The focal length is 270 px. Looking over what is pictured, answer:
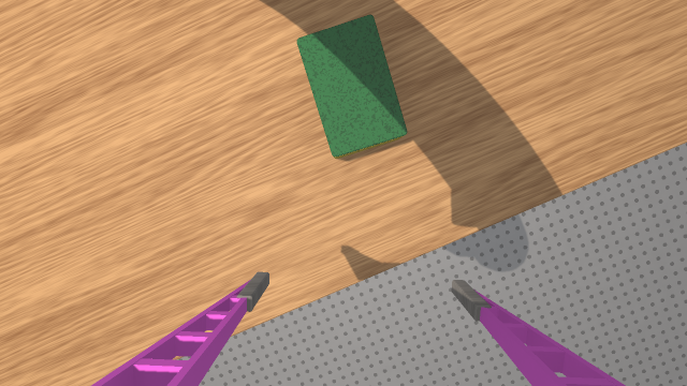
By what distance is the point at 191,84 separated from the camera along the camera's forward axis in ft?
0.932

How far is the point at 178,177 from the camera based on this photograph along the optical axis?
0.291 metres

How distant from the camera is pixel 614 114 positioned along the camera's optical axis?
0.924 feet

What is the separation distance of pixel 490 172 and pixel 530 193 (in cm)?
4.9

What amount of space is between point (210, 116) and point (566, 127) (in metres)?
0.372

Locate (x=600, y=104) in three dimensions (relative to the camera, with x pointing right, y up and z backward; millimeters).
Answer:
(266, 92, -281)

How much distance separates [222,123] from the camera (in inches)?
11.28

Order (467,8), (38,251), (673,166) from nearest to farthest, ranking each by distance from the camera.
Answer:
(467,8) → (38,251) → (673,166)

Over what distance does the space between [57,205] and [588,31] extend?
23.16 inches

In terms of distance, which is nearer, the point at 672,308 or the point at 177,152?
the point at 177,152

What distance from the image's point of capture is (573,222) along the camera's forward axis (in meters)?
0.977

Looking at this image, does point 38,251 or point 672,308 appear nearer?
point 38,251

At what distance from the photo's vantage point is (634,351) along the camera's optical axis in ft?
3.302

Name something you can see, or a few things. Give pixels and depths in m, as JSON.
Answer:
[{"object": "sponge", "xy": [352, 86], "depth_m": 0.248}]

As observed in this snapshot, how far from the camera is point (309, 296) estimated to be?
11.74 inches

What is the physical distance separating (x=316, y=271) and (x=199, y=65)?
0.250 metres

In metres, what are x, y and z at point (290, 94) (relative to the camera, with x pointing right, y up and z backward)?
(-0.056, 0.103, -0.284)

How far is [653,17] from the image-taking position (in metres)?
0.275
